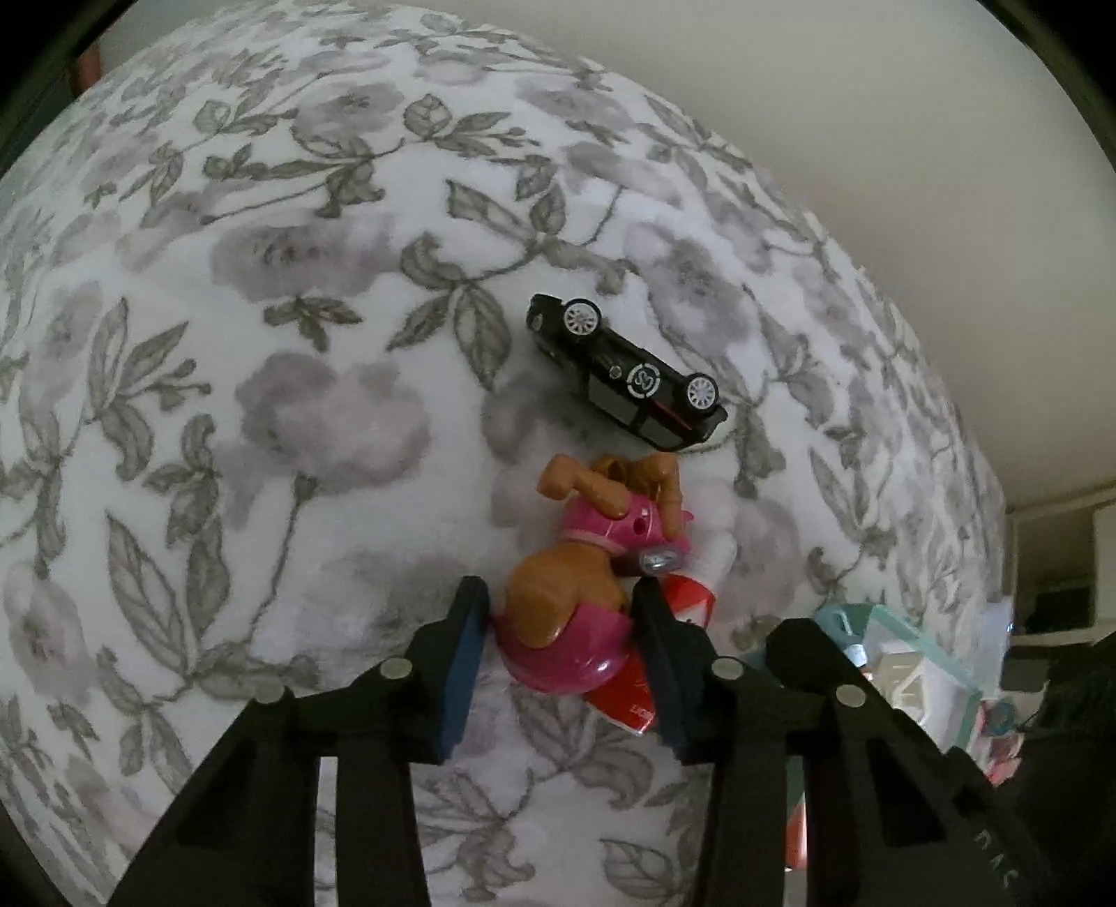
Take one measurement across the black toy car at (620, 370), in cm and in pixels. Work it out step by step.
Actual size ≈ 2.3 cm
Edge pixels: (598, 407), (636, 346)
Apparent size = √((636 − 598)² + (407 − 346)²) = 72 px
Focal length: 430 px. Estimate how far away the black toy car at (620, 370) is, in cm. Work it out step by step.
Depth = focal length × actual size ÷ apparent size = 430 × 2.3 ÷ 72 = 13.7 cm
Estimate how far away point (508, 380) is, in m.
0.142
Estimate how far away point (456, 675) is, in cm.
8.2
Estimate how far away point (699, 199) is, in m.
0.200
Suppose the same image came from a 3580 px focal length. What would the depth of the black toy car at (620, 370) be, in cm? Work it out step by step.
Depth = focal length × actual size ÷ apparent size = 3580 × 2.3 ÷ 72 = 114.4 cm
